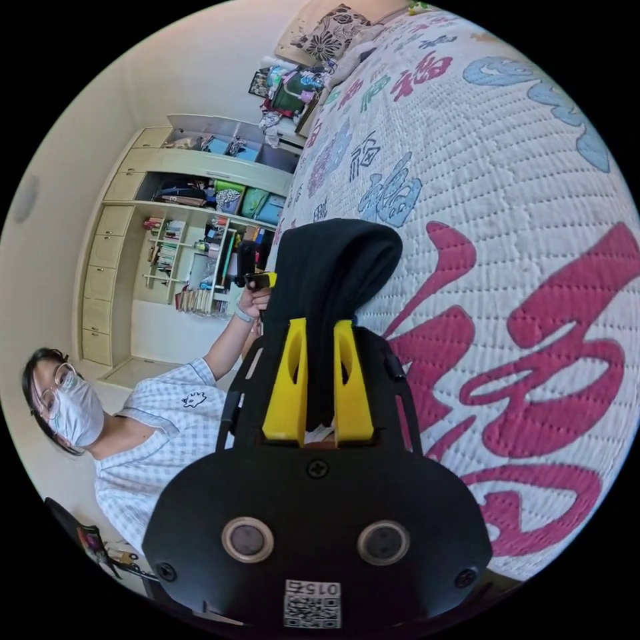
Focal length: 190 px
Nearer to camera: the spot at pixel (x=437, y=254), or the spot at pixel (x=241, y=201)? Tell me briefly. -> The spot at pixel (x=437, y=254) is the nearer one.
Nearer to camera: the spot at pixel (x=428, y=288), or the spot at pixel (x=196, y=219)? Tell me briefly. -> The spot at pixel (x=428, y=288) is the nearer one.
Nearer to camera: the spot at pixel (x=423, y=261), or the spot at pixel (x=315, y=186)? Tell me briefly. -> The spot at pixel (x=423, y=261) is the nearer one.
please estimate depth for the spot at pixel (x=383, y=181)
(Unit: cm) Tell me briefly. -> Approximately 15.9 cm.
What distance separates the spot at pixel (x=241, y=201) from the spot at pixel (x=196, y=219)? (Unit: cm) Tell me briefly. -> Close to 75.5 cm.
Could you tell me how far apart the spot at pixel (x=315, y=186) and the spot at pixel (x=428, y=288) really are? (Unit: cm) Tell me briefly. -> Estimated: 39.7 cm.
